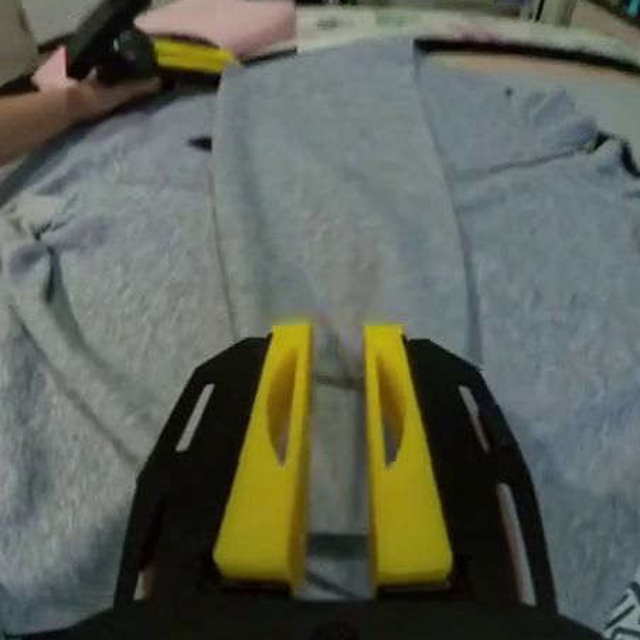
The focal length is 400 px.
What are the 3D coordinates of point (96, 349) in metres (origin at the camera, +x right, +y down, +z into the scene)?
(-0.216, 0.027, 0.353)

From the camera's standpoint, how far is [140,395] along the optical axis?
0.324 m

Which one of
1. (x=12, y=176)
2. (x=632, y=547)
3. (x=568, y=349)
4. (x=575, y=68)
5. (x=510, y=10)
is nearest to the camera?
(x=632, y=547)

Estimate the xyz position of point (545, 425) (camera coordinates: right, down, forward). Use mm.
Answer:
(196, 90, 306)

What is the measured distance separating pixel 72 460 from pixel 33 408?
7.3cm

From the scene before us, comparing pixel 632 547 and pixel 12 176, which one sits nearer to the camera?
pixel 632 547

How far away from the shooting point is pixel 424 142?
20.28 inches

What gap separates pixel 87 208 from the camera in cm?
43.9

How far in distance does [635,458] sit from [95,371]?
1.625 ft

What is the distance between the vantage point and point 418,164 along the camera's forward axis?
1.593ft

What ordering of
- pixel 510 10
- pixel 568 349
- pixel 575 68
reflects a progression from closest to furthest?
pixel 568 349 → pixel 575 68 → pixel 510 10

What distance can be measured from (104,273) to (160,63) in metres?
0.389

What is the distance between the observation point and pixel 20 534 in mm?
246

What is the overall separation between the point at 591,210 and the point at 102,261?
0.616 metres

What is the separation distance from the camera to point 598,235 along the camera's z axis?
0.429 metres

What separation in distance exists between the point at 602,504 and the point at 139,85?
31.84 inches

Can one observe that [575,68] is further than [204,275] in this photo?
Yes

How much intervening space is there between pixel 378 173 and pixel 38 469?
48.3cm

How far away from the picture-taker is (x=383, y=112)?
1.843ft

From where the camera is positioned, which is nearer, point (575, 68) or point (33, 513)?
point (33, 513)

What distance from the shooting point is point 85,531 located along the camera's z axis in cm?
26.0

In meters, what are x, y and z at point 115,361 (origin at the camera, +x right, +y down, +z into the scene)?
(-0.191, 0.038, 0.345)

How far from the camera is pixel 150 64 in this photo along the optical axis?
505mm
